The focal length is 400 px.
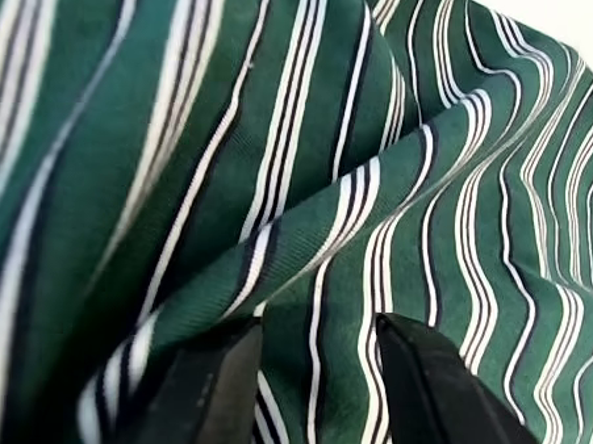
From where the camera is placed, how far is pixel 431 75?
177 millimetres

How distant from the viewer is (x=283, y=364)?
0.328ft

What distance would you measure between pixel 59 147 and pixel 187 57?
0.116ft

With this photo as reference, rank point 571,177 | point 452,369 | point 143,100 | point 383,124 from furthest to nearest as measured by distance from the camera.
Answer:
point 571,177
point 383,124
point 143,100
point 452,369

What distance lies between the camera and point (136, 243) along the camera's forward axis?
87 millimetres

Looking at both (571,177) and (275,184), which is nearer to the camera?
(275,184)

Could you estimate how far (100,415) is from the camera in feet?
0.229

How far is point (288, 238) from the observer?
9.3 cm

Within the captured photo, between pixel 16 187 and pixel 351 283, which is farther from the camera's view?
pixel 351 283

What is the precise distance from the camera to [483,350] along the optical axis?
131mm

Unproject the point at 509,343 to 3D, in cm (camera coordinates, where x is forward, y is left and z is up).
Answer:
(13.8, -7.9, -4.5)

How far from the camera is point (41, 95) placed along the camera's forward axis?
9.1 cm

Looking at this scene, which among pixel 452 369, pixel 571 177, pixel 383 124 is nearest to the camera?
pixel 452 369

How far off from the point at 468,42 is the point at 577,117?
97 mm

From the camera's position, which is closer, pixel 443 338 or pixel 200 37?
pixel 443 338

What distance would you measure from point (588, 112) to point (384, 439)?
0.239 metres

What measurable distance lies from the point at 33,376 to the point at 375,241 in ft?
0.293

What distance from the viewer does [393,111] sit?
0.455 ft

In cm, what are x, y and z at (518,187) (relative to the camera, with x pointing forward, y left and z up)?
(18.3, -10.5, 1.7)

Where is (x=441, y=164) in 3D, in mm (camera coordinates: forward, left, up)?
(131, -48, 19)

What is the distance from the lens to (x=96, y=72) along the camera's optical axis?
0.306 ft

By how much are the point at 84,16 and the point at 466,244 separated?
130 mm

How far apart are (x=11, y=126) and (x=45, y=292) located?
3.7 cm
